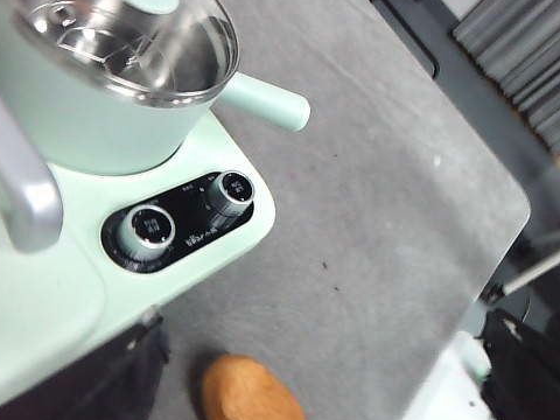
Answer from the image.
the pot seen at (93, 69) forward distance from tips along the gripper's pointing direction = 20.0 centimetres
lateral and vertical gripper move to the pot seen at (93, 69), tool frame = left 13.2 centimetres, up 3.6 centimetres
